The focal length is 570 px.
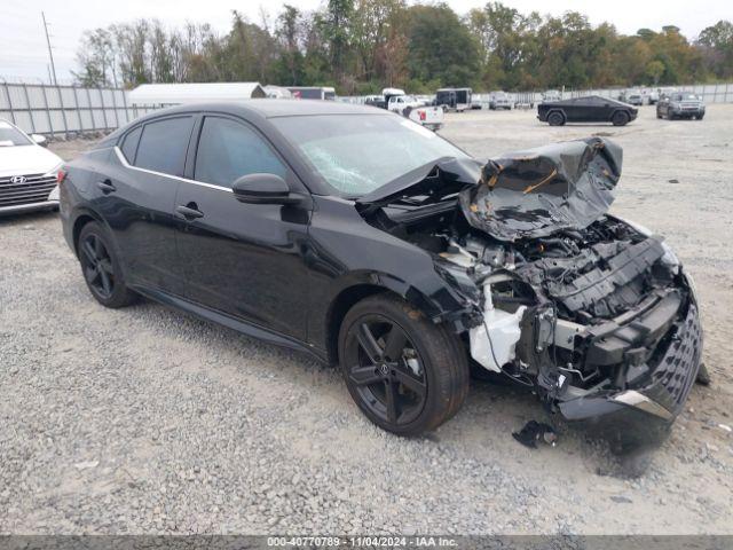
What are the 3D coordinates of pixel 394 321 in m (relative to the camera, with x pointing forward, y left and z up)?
(2.88, -0.14, -0.23)

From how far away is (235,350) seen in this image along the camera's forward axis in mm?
4180

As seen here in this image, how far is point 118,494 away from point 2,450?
83 centimetres

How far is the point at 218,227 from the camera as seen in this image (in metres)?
3.65

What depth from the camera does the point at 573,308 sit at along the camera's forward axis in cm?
272

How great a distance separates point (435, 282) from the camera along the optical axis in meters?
2.70

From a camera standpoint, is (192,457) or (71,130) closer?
(192,457)

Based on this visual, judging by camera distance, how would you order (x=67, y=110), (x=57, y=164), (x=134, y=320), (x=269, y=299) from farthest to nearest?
(x=67, y=110), (x=57, y=164), (x=134, y=320), (x=269, y=299)

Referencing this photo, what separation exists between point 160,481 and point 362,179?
1.96 meters

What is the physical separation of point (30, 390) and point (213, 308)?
1235mm

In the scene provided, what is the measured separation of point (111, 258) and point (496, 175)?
330cm

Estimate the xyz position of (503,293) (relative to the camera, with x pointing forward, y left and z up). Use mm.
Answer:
(2826, -673, -93)

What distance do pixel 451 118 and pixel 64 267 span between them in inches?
1511

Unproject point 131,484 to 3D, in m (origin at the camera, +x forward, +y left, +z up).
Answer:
(2.76, 1.13, -1.00)

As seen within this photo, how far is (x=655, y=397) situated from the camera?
2584 mm

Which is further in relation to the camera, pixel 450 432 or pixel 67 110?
pixel 67 110

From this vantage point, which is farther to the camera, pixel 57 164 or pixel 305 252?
pixel 57 164

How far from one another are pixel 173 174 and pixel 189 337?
4.08 feet

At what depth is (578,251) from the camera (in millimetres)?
3139

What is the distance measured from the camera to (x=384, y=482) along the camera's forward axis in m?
2.73

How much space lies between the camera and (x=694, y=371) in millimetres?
2965

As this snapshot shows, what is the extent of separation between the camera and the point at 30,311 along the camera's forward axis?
5.08 metres

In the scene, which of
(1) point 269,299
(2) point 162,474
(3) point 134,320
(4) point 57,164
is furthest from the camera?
(4) point 57,164
